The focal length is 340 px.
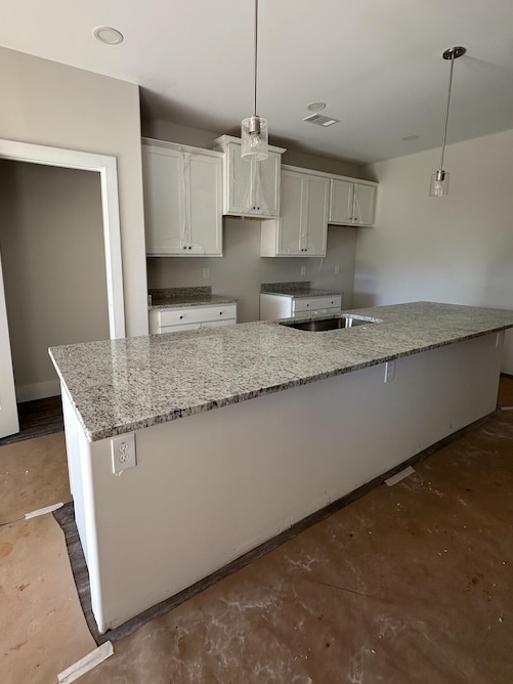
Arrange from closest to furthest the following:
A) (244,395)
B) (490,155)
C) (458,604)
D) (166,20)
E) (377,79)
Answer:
1. (244,395)
2. (458,604)
3. (166,20)
4. (377,79)
5. (490,155)

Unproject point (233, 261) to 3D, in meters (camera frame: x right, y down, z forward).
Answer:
(-0.29, -1.03, 4.20)

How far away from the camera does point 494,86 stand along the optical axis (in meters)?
2.71

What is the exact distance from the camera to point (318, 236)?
4.54 m

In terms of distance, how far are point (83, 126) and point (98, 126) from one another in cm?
11

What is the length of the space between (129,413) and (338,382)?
3.66 feet

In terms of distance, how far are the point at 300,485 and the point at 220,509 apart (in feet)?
1.55

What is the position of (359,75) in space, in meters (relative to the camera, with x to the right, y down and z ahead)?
(0.79, -2.06, 2.52)

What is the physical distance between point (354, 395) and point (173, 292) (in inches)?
98.9

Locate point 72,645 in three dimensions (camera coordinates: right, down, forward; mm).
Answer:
(-664, 1076, 1300)

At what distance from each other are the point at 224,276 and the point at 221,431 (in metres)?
2.99

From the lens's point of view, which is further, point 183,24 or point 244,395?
point 183,24

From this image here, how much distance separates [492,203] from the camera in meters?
3.98

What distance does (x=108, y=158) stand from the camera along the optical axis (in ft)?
8.27

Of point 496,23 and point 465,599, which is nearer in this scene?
point 465,599

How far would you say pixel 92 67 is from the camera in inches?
90.6

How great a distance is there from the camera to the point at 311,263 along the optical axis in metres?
5.06

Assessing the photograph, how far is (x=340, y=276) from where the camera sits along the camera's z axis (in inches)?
216

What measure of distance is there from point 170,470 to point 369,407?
1.21 m

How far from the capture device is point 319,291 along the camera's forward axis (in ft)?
16.0

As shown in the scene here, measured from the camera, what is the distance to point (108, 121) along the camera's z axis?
8.19 ft

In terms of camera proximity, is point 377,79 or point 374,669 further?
point 377,79

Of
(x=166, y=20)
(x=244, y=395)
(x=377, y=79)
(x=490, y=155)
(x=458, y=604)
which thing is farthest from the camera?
(x=490, y=155)
